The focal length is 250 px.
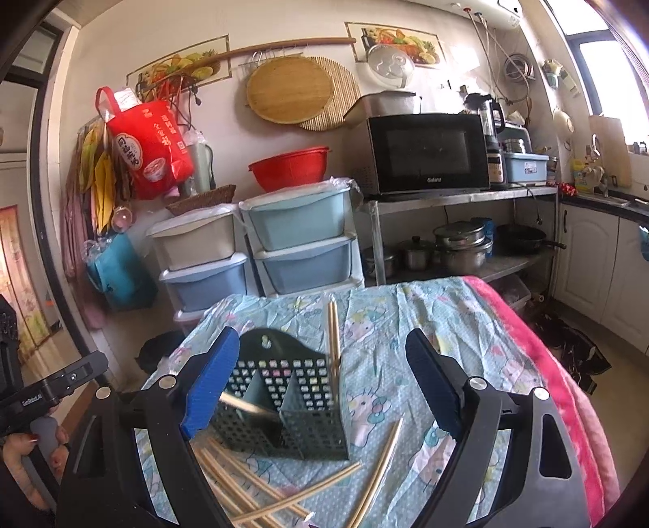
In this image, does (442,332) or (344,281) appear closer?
(442,332)

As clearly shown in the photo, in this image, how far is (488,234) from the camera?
0.967m

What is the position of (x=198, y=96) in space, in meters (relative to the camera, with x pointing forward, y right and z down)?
(0.828, -0.558, -0.771)

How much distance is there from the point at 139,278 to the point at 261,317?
754mm

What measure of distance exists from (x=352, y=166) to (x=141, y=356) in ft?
4.219

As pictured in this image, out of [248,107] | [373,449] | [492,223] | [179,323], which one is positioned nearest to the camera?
[373,449]

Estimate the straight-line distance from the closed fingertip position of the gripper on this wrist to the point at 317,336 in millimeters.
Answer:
392

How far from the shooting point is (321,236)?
2.523 ft

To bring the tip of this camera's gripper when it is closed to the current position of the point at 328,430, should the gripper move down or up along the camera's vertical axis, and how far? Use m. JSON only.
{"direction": "down", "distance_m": 0.133}

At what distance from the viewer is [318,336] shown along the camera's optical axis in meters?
0.506

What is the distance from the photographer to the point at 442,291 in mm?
576

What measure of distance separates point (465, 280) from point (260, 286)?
66.5 centimetres

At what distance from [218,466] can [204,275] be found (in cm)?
61.6

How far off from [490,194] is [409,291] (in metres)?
0.562

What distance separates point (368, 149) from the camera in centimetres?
73.8

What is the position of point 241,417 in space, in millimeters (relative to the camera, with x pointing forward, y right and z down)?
(224, -88, 163)

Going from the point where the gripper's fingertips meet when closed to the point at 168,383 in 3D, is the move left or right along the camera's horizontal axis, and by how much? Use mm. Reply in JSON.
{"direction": "left", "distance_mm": 56}

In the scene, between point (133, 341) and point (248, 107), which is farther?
point (133, 341)

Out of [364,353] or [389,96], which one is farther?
[389,96]

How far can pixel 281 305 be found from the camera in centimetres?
67.0

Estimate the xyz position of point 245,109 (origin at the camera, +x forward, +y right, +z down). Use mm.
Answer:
(890, -334, -684)

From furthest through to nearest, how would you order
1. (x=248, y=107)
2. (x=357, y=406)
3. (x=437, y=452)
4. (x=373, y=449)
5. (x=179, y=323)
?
(x=248, y=107) > (x=179, y=323) > (x=357, y=406) > (x=373, y=449) > (x=437, y=452)

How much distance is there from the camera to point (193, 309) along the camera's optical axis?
0.801 m

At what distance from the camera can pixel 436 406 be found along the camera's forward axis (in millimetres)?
75

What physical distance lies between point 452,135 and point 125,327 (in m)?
1.728

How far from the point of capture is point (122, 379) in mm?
1082

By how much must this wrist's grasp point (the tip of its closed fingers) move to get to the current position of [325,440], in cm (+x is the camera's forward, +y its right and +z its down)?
(9.9, 0.3, 15.6)
